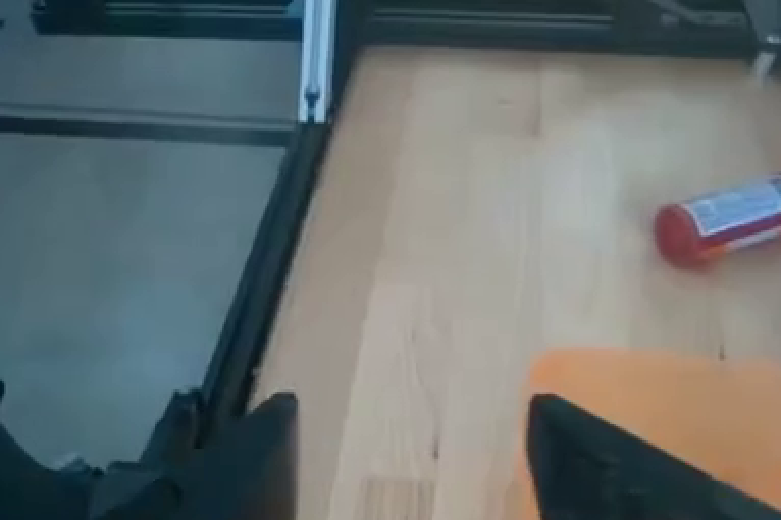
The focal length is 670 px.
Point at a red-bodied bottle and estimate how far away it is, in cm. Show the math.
Location: (749, 211)
Edges: (744, 185), (761, 243)
Apparent size = sqrt((761 - 744)^2 + (243 - 185)^2) = 60 px
Real size ≈ 3.4 cm
Depth = focal length * real size / apparent size = 670 * 3.4 / 60 = 38.0 cm
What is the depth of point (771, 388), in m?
0.270
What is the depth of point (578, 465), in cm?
8.8
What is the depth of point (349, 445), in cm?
32.1
